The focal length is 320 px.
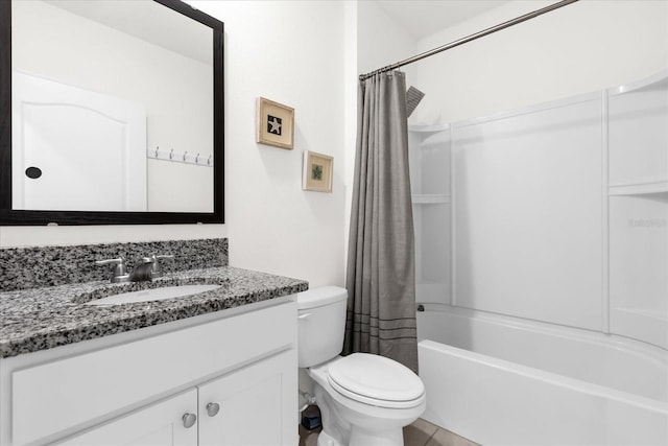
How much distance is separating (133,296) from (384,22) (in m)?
2.35

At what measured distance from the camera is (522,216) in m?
2.14

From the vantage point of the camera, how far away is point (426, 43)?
2.70 meters

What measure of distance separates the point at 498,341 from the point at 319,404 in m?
1.32

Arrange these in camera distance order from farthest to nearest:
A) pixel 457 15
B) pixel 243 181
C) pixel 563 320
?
pixel 457 15 → pixel 563 320 → pixel 243 181

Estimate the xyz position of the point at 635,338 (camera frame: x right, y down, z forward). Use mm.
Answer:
(1646, 633, 1738)

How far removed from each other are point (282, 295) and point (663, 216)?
6.69 feet

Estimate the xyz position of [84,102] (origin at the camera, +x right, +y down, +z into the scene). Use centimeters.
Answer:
(-83, -40, 106)

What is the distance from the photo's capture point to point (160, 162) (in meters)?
1.24

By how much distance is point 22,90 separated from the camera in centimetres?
95

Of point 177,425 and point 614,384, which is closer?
point 177,425

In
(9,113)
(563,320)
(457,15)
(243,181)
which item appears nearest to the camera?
(9,113)

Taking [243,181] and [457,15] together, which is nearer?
[243,181]

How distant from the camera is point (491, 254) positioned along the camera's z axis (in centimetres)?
226

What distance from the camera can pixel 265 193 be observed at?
1596 millimetres

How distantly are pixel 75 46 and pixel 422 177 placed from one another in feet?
7.34

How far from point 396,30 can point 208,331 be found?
2520 millimetres

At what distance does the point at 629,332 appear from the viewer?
176 cm

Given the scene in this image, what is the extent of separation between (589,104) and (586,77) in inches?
9.8

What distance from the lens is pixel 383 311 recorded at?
5.63 feet

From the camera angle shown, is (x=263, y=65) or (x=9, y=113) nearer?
(x=9, y=113)

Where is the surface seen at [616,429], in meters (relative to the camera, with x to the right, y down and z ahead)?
(1.11, 0.81, 1.25)

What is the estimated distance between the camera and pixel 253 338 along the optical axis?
0.90 m
